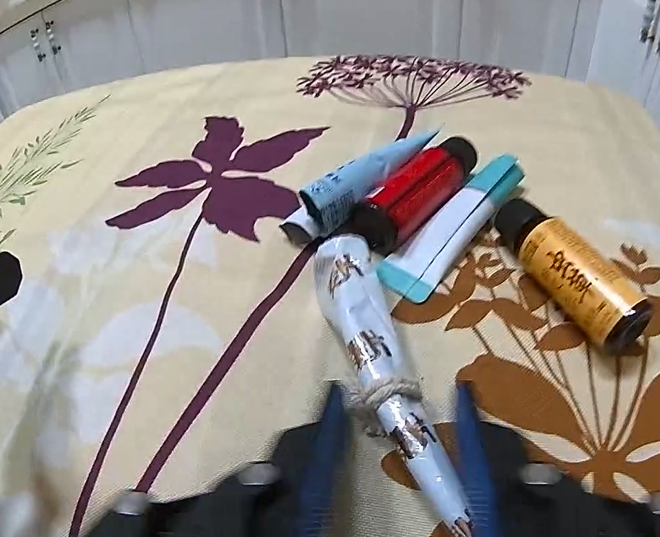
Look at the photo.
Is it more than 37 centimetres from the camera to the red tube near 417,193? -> Nope
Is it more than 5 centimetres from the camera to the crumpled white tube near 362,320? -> Yep
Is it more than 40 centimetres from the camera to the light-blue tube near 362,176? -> Nope
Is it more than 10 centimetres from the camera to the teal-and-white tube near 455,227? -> Yep
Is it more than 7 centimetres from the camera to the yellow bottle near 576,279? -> Yep
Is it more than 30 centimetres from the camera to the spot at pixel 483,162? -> Nope
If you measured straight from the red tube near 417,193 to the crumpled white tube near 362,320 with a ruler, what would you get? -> 6.5 centimetres
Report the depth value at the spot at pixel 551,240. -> 13.5 centimetres
